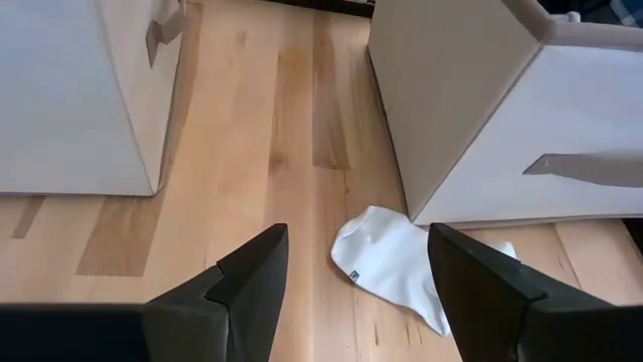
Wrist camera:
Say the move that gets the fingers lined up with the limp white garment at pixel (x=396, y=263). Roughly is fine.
It needs 5 centimeters to the right and 11 centimeters down.
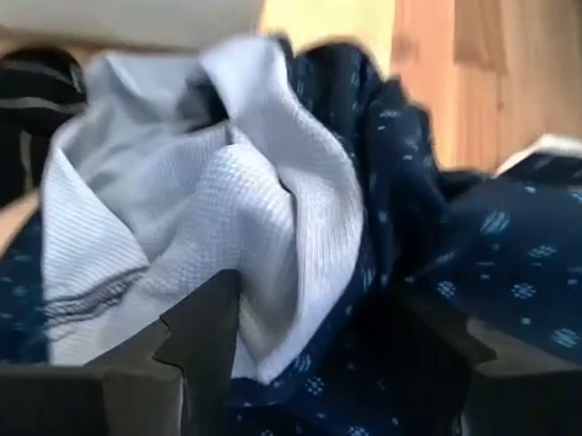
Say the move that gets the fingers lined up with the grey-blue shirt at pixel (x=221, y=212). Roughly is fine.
It needs 2 centimeters to the left and 2 centimeters up.
